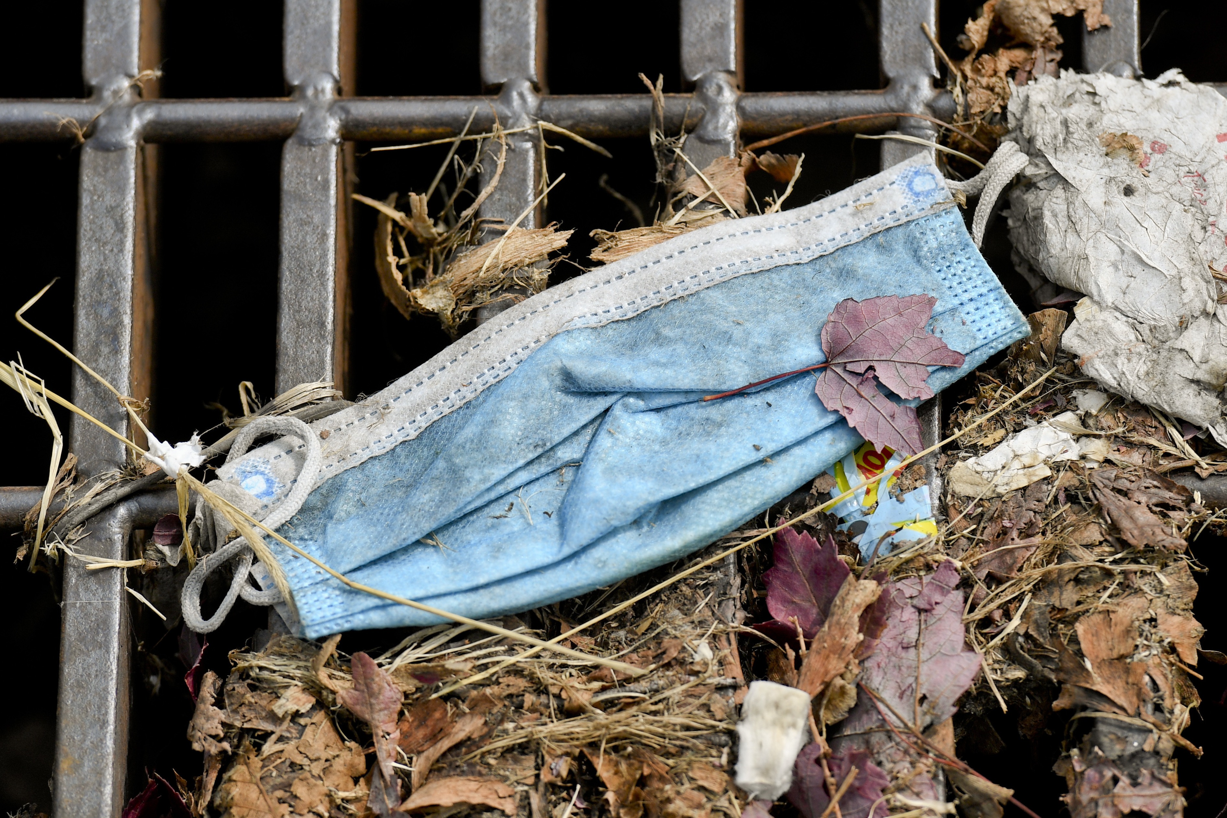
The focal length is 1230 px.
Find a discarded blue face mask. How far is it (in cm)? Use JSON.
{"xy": [615, 415], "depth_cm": 28.2}
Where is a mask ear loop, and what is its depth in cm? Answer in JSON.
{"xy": [242, 544], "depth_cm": 28.0}
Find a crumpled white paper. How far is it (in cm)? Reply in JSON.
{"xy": [771, 737], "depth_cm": 25.6}
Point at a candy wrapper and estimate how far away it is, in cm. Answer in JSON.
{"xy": [880, 502], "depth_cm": 28.4}
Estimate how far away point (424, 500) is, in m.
0.282
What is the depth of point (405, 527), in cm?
28.0
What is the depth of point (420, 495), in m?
0.283
